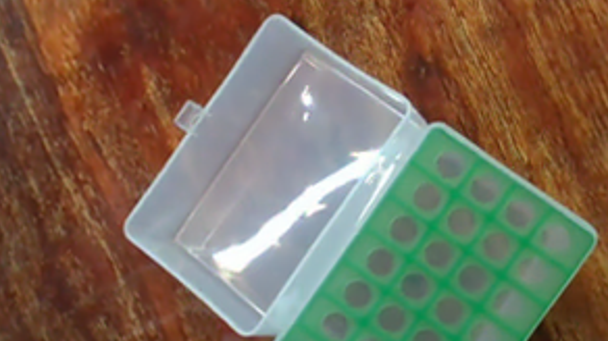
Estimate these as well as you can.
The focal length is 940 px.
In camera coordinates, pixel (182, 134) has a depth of 0.541 metres.
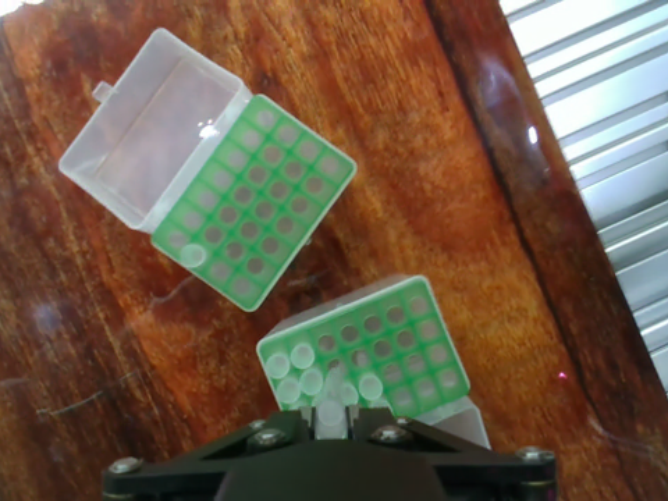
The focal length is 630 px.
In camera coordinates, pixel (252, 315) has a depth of 0.553 metres.
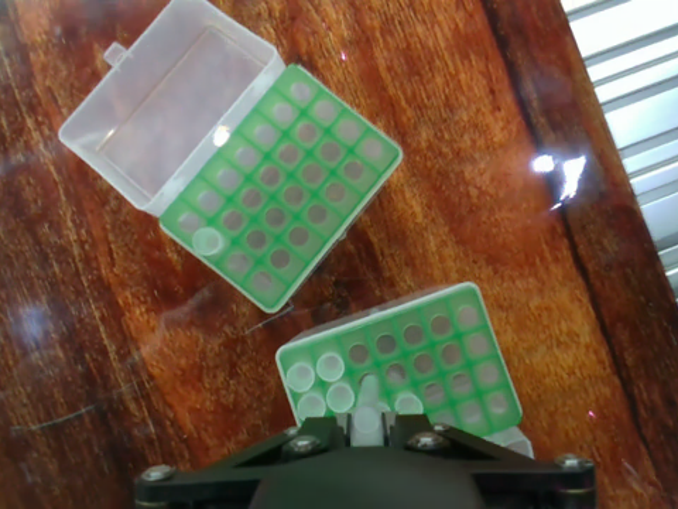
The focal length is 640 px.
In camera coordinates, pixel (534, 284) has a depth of 0.499 metres.
